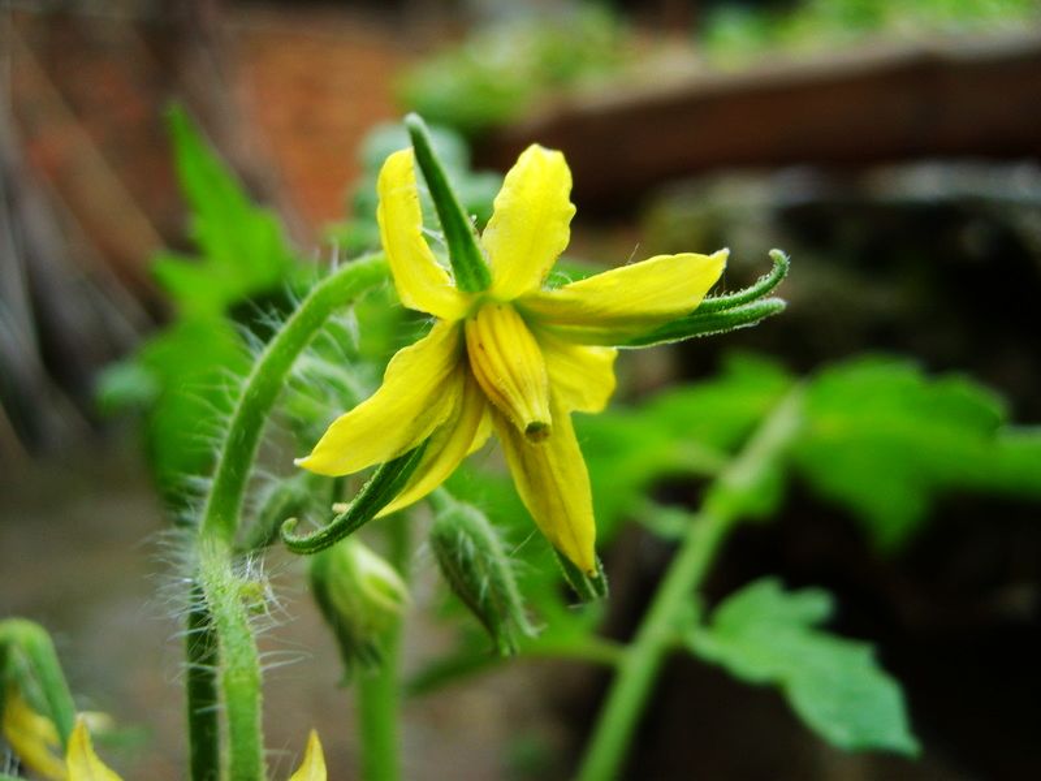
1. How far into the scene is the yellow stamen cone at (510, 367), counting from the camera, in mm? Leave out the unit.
88
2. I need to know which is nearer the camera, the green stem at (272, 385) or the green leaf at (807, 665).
green stem
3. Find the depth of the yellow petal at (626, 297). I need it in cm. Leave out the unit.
8.6
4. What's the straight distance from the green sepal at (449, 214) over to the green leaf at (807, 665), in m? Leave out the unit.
0.069
